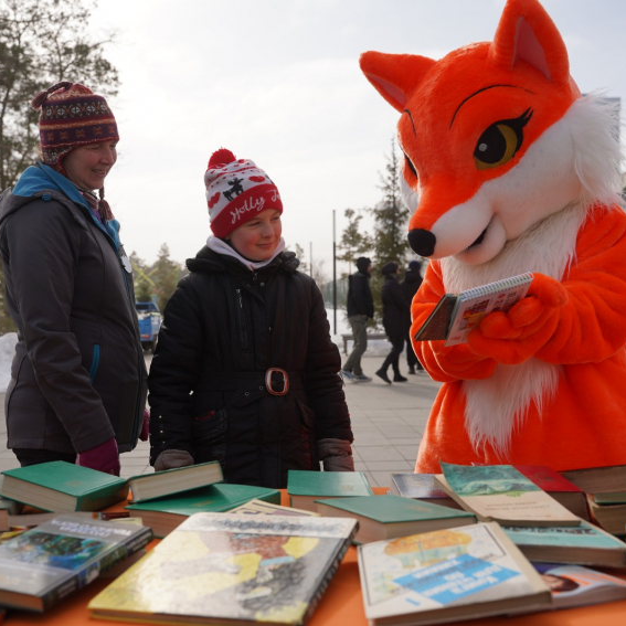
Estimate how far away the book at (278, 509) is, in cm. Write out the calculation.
Endpoints: (226, 512), (318, 514)
True span ≈ 18.1 cm
Span in the image = sqrt((318 - 226)^2 + (514 - 512)^2) = 92 px
Focal length ≈ 650 px
Depth = focal length * true span / span in the image = 650 * 18.1 / 92 = 127.9 cm
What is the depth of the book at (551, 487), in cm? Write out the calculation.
Endpoints: (520, 465), (590, 519)
True span ≈ 18.2 cm
Span in the image = sqrt((590 - 520)^2 + (519 - 465)^2) = 88 px
Depth = focal length * true span / span in the image = 650 * 18.2 / 88 = 134.4 cm
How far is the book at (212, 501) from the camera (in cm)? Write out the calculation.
Endpoints: (143, 523), (280, 492)
True span ≈ 29.2 cm
Span in the image = sqrt((280 - 143)^2 + (523 - 492)^2) = 140 px
Depth = focal length * true span / span in the image = 650 * 29.2 / 140 = 135.6 cm
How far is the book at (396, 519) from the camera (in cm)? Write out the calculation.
Endpoints: (315, 502), (476, 521)
True span ≈ 29.4 cm
Span in the image = sqrt((476 - 315)^2 + (521 - 502)^2) = 162 px
Depth = focal length * true span / span in the image = 650 * 29.4 / 162 = 118.0 cm
